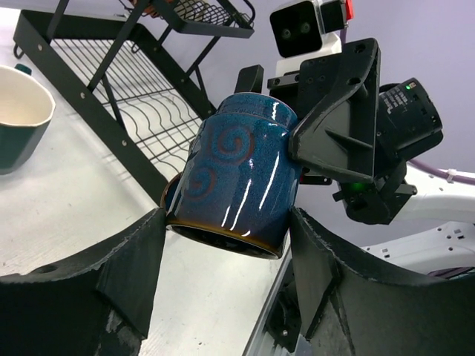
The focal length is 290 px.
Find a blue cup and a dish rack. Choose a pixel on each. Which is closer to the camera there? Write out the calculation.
Blue cup: at (233, 199), depth ≈ 12.9 cm
Dish rack: at (132, 59), depth ≈ 64.5 cm
Compare the depths: 12.9 < 64.5
Answer: blue cup
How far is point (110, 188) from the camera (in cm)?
44.2
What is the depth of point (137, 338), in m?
0.11
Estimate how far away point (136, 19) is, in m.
0.36
